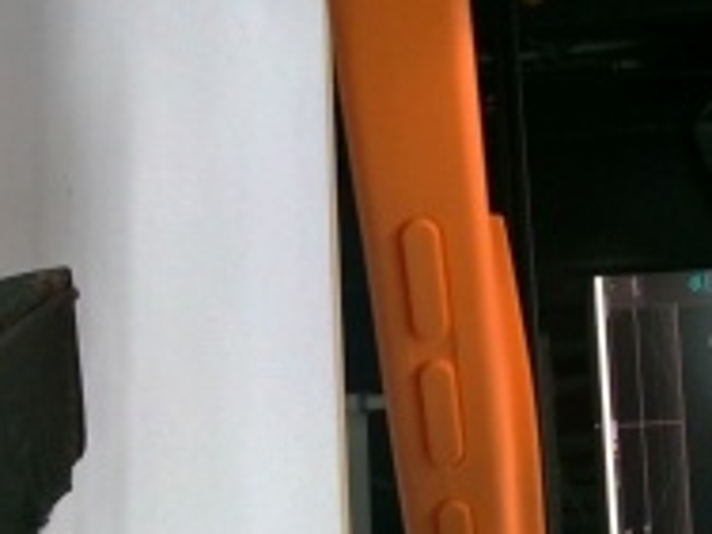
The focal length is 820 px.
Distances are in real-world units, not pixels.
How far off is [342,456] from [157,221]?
22.5 cm

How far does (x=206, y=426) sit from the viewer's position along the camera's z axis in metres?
0.270

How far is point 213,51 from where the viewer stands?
0.974 ft

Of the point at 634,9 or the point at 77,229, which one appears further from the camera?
the point at 634,9

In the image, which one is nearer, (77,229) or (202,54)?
(77,229)

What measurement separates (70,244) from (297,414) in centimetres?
18.3

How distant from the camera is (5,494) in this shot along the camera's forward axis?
7.5 centimetres

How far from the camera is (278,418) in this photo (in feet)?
1.111

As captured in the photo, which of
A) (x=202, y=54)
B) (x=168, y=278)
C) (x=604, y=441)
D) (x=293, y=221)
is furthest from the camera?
(x=604, y=441)

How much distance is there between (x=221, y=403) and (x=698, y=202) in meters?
1.273

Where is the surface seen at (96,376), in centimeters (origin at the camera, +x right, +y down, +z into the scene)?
(-6.4, 2.7, 20.9)

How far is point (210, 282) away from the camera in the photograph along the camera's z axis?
0.917 feet

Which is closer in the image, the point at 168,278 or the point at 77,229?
the point at 77,229

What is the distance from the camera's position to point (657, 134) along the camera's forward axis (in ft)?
4.752

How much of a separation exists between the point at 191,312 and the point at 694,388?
1.280 metres

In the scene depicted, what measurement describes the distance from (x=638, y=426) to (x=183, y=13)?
130.0 cm

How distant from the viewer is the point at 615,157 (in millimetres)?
1440

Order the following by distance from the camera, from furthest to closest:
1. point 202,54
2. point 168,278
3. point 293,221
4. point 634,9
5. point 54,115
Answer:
point 634,9 > point 293,221 > point 202,54 > point 168,278 > point 54,115

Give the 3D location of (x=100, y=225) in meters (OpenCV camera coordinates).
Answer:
(-0.066, -0.011, 0.214)

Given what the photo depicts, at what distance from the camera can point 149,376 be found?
9.25 inches

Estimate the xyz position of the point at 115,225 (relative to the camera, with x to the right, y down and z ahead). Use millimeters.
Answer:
(-64, -11, 223)

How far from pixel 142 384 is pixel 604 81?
1.436m

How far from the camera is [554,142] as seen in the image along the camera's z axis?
148.7 cm
